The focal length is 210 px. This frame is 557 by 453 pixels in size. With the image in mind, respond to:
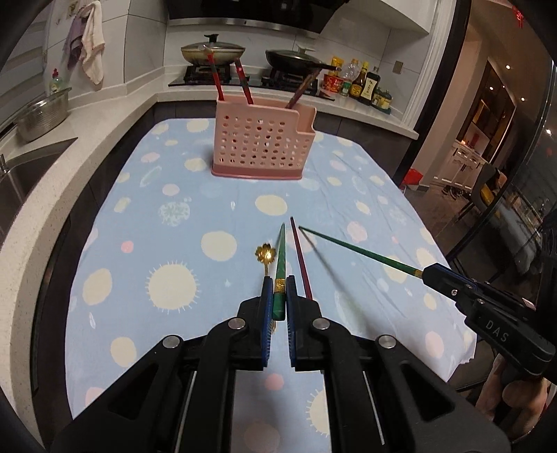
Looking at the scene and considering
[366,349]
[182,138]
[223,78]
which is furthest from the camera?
[223,78]

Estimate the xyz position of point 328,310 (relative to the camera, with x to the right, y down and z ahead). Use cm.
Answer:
(6.2, 10.6, 25.0)

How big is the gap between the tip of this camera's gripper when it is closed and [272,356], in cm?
12.5

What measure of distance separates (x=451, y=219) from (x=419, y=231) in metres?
2.499

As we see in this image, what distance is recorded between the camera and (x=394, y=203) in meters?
0.465

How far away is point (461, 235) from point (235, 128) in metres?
2.779

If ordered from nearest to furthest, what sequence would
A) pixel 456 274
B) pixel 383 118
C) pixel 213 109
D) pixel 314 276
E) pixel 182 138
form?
pixel 456 274 < pixel 314 276 < pixel 182 138 < pixel 213 109 < pixel 383 118

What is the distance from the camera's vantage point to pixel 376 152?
1.035 metres

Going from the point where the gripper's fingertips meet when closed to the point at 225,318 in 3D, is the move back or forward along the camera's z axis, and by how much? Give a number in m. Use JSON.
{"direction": "forward", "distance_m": 0.088}

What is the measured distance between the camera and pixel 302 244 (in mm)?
316

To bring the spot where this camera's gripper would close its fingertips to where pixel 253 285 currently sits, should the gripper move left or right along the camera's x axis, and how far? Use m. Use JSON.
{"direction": "left", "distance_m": 0.031}

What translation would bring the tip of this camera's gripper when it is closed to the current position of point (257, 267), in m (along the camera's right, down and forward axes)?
(-0.028, 0.018, 0.144)

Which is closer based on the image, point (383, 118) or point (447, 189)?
point (383, 118)

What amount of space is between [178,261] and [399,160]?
1.291 metres

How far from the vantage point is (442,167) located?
232.6 centimetres

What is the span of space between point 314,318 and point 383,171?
24.12 inches

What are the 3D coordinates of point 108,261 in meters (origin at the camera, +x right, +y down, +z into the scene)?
(-0.228, 0.047, 0.217)

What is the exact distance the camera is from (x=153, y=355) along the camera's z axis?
0.184 feet

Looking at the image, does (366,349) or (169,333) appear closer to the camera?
(366,349)

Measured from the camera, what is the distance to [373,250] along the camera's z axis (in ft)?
1.113

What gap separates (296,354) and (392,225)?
16.02 inches

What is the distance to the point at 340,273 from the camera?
0.963ft

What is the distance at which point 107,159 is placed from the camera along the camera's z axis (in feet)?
1.159

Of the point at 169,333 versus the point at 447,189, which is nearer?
the point at 169,333

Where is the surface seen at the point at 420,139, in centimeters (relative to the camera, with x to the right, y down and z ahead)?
(85.5, -52.5, 101.2)

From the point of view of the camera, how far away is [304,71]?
0.853 m

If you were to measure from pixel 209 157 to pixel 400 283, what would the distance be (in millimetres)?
437
